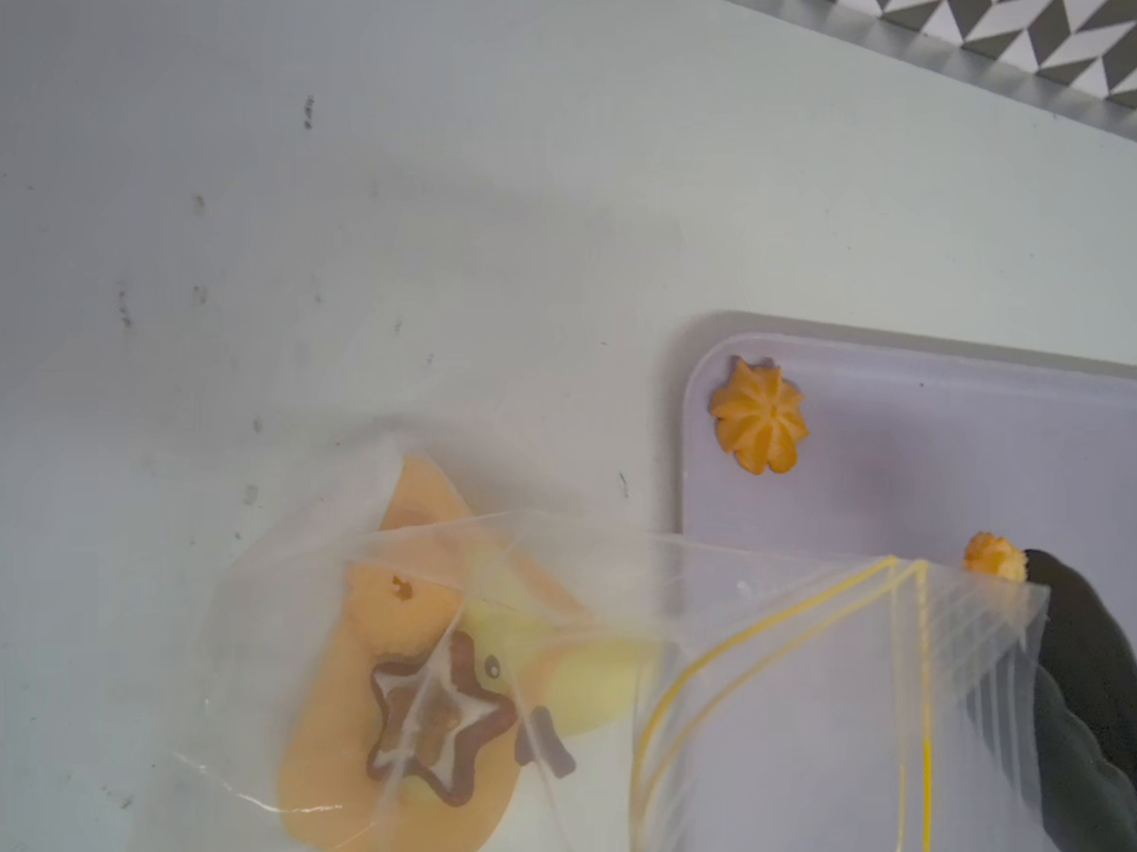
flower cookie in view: True
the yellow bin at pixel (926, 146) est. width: Not in frame
